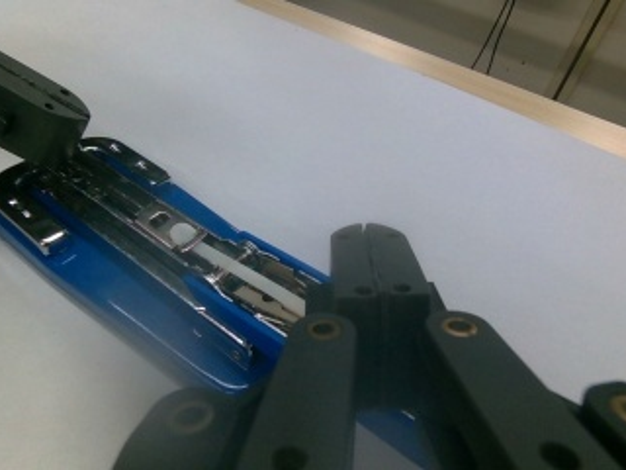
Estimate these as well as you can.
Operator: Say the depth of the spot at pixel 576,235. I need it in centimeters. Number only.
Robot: 19.5
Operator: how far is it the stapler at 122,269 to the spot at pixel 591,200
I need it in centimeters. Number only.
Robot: 22.3
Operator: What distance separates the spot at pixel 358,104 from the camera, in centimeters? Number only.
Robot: 26.3
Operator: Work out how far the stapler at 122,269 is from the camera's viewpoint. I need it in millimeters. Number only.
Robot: 140
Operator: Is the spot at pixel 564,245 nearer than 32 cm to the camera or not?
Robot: Yes.
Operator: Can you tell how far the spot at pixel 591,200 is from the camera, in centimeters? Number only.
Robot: 21.7
